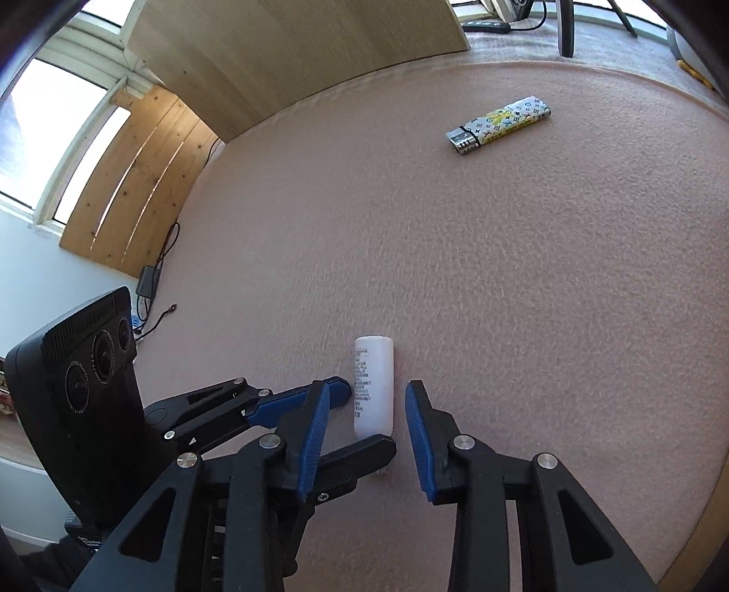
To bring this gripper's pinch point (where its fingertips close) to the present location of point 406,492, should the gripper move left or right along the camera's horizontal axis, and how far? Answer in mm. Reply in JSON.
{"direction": "right", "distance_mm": 20}

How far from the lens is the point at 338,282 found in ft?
0.621

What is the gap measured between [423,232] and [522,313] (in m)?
0.077

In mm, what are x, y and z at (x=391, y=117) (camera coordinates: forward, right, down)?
(213, 23, -185)

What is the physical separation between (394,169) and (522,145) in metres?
0.097

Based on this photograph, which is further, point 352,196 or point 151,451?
point 352,196

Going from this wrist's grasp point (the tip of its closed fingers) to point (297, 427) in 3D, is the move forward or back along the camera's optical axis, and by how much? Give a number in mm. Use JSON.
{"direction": "back", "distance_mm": 41}

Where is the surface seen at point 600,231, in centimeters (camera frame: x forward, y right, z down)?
(10.4, 12.3, -4.4)

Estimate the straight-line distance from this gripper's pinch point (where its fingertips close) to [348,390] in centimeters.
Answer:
3.2

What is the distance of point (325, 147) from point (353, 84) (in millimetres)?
134

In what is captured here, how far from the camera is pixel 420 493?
123 millimetres

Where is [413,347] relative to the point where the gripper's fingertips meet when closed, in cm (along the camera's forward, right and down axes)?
(1.9, 2.4, -2.0)

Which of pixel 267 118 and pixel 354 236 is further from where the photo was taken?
pixel 267 118

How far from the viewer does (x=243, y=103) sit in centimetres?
37.2

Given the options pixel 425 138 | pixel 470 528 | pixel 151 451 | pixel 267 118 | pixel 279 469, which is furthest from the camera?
pixel 267 118

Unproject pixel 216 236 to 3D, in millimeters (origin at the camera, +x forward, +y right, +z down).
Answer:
(339, -208, -110)

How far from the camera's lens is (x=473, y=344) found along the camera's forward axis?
0.431 ft

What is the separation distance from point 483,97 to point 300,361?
0.840ft

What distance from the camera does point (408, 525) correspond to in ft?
0.392

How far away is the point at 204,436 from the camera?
4.88 inches

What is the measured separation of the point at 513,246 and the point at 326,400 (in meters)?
0.120

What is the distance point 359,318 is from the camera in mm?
172

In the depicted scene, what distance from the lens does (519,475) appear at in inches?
2.50

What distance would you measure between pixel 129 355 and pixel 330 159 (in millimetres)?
234

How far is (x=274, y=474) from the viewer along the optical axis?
0.225 feet

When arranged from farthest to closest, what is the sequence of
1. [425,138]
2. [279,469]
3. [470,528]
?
1. [425,138]
2. [279,469]
3. [470,528]

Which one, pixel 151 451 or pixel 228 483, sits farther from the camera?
pixel 151 451
